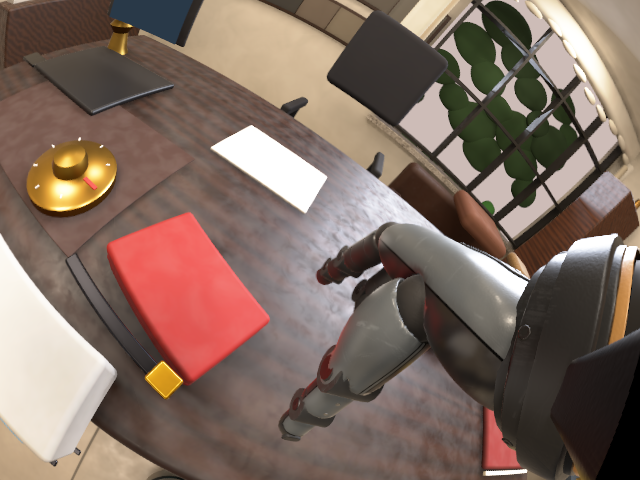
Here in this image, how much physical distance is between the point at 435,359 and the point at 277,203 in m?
0.517

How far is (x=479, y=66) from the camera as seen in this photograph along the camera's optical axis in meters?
2.206

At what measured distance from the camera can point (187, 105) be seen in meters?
0.599

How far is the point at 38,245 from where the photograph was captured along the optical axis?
8.73 inches

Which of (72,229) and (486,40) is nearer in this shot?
(72,229)

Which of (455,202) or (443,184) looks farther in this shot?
(443,184)

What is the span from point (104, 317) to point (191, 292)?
0.113 meters

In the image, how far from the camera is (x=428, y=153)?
2.427 metres

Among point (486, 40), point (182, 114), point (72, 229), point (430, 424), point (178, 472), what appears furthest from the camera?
point (486, 40)

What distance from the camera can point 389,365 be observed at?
3.28 inches

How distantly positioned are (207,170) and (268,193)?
5.66 inches

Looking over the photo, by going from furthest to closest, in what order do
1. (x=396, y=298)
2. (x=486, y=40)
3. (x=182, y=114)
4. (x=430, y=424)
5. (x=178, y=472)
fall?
(x=486, y=40) > (x=182, y=114) > (x=430, y=424) > (x=178, y=472) > (x=396, y=298)

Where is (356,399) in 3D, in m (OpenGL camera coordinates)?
(0.016, -0.069, -0.098)

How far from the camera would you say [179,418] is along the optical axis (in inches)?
9.17

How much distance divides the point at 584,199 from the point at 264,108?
2.926 meters

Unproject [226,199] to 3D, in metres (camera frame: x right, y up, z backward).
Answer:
(-0.183, 0.079, -0.487)

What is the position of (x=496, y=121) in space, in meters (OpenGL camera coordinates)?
(1.734, 1.164, -1.987)

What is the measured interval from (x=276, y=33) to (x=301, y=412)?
299.4cm

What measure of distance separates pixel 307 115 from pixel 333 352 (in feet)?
9.366

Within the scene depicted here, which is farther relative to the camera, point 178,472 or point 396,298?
point 178,472

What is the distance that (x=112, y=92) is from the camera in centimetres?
44.0

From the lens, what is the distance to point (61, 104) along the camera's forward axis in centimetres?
34.1

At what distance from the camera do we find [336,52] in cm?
210.4
